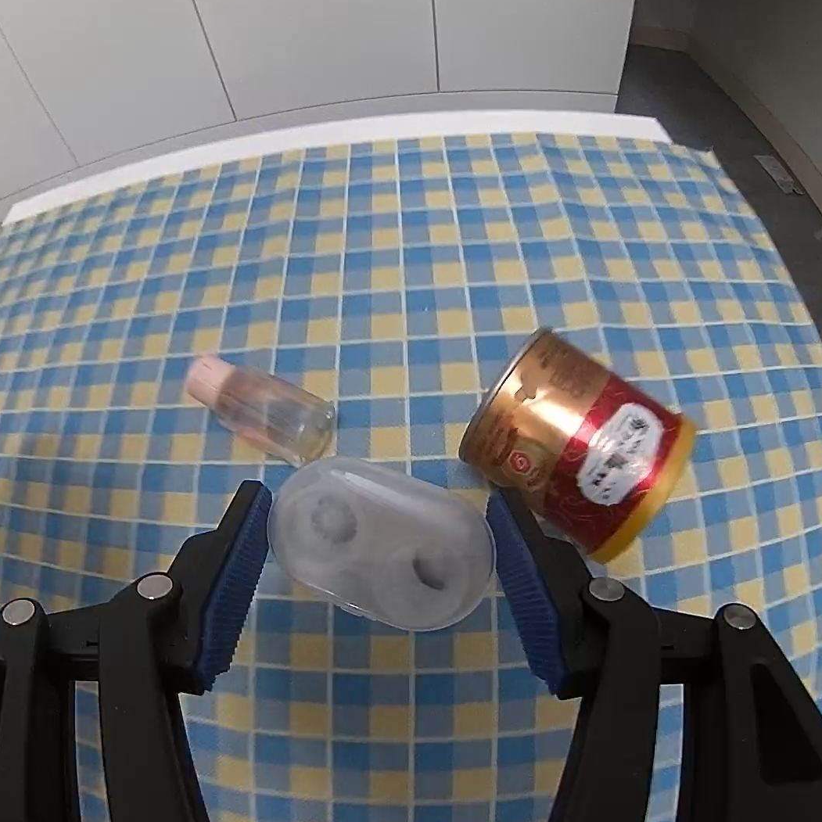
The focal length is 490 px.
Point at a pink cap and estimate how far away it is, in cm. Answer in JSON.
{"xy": [206, 379], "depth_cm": 19.5}
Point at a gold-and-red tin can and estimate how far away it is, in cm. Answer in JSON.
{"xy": [577, 437], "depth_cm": 13.6}
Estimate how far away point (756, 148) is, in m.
0.91
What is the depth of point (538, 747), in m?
0.13
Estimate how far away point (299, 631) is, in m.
0.16
